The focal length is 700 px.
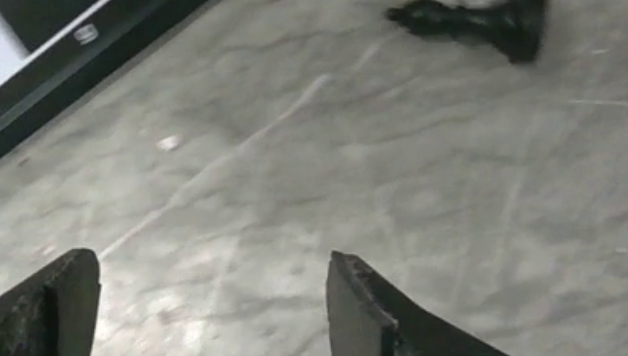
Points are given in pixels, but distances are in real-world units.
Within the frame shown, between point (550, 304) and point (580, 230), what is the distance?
0.072 feet

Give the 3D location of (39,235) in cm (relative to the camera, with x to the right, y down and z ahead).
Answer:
(-8.0, 1.7, 19.3)

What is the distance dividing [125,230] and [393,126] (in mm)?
80

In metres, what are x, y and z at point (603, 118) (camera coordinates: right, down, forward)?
(0.074, -0.015, 0.188)

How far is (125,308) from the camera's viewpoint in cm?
19.7

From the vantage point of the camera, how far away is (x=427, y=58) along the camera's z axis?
185 mm

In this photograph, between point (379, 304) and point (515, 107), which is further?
point (515, 107)

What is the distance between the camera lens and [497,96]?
0.613 feet

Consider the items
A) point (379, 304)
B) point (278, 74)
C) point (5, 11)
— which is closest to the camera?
point (379, 304)

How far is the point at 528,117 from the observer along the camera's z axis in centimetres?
18.8

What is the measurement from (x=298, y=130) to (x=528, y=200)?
64 millimetres

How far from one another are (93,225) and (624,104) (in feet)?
0.479

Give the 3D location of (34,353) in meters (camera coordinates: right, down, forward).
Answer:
(-0.043, 0.027, 0.101)

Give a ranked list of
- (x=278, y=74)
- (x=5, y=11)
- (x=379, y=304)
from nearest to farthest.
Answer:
(x=379, y=304) → (x=5, y=11) → (x=278, y=74)

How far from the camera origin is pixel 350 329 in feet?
0.392

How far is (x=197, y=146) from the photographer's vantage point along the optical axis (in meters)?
0.189

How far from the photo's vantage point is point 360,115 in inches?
7.38

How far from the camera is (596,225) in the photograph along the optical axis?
0.635 feet

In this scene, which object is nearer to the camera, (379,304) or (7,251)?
(379,304)

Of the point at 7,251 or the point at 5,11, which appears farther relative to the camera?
the point at 7,251

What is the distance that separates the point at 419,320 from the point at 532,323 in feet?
0.349

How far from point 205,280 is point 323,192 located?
42mm

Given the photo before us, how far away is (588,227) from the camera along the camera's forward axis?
194mm
